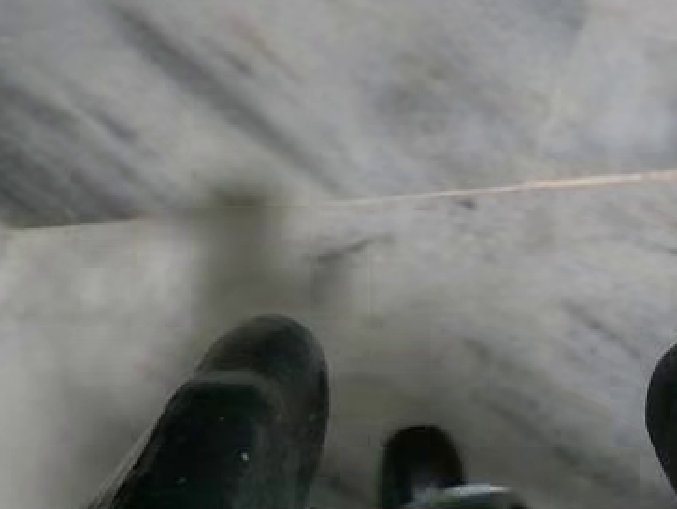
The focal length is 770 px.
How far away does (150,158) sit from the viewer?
2.206ft

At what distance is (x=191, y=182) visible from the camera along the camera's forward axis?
66.8 cm

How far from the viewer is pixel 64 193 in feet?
2.198

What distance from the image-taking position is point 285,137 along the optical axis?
2.201ft

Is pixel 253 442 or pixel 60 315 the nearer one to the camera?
pixel 253 442

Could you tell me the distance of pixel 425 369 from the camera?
2.089 ft

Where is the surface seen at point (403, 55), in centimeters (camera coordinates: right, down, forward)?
(5.8, -17.4, 68.0)

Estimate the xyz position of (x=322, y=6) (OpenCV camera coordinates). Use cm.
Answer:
(-1.2, -21.6, 68.9)

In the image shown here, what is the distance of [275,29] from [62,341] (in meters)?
0.318

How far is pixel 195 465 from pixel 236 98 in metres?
0.634

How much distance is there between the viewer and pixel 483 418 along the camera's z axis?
62.9 centimetres

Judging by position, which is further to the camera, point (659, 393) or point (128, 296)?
point (128, 296)

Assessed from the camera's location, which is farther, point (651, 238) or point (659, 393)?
point (651, 238)

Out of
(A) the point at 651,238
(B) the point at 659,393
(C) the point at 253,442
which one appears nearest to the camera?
(C) the point at 253,442

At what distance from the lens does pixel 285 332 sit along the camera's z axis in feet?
0.314

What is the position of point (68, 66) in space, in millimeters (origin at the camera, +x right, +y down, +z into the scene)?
(-225, -157, 687)

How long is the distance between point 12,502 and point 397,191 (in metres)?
0.399

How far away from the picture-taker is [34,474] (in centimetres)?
63.7

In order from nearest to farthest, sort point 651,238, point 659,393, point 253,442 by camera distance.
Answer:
point 253,442, point 659,393, point 651,238

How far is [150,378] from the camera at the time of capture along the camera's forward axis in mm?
644

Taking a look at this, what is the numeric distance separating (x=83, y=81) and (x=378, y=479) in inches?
16.38

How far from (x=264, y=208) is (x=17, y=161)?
0.206m

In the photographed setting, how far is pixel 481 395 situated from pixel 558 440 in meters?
0.076
